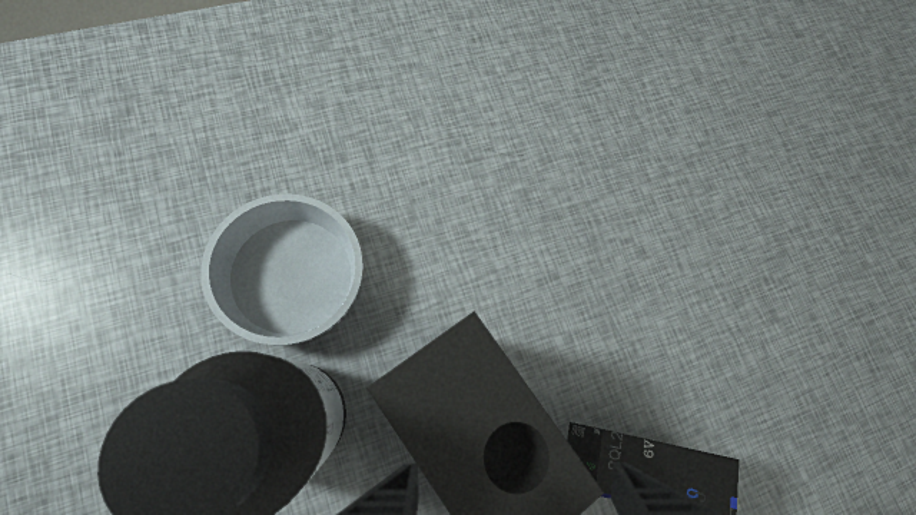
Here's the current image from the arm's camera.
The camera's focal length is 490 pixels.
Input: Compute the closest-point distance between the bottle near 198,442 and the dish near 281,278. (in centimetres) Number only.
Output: 0.6
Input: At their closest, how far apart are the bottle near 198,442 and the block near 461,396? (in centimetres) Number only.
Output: 1.3
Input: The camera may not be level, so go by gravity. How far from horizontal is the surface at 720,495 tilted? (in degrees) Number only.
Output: 0
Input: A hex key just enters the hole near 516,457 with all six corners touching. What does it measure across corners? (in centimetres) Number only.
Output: 2.1
